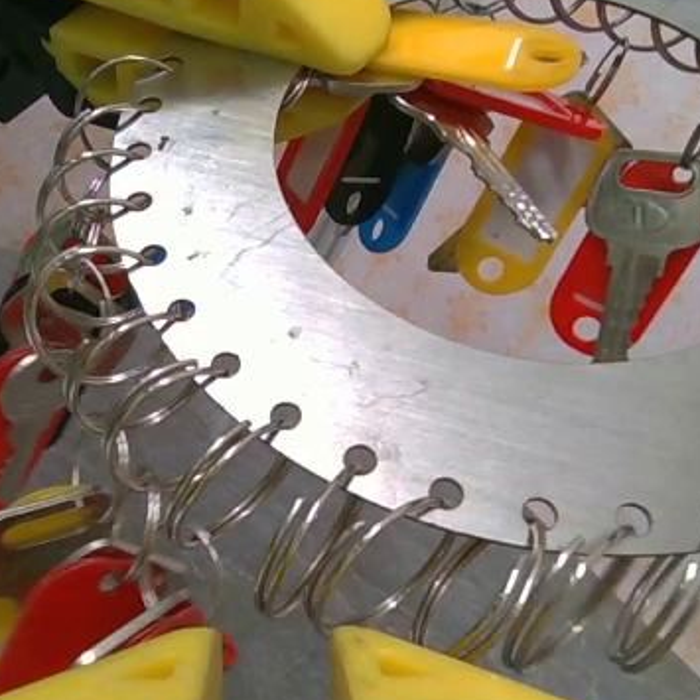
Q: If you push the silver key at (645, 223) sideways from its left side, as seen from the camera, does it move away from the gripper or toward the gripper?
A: away from the gripper
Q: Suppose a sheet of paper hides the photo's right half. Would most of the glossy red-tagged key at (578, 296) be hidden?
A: yes
